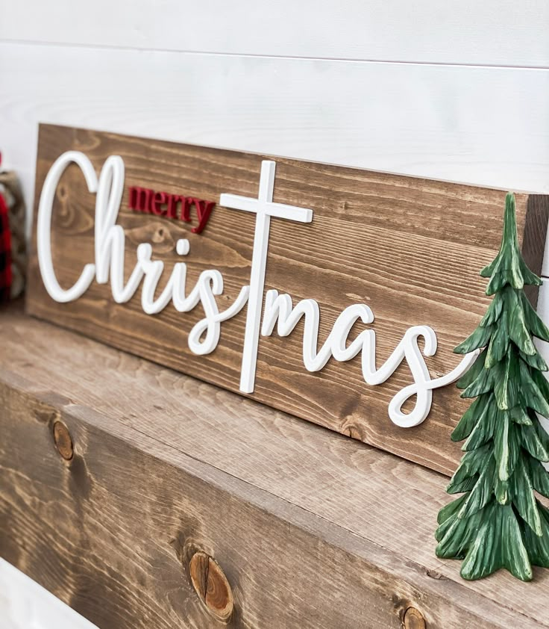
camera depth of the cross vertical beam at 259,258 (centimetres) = 91
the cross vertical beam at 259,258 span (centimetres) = 17
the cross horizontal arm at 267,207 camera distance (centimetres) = 90
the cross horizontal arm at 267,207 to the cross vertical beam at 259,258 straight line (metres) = 0.04
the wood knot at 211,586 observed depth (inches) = 32
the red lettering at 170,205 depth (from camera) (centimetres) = 97
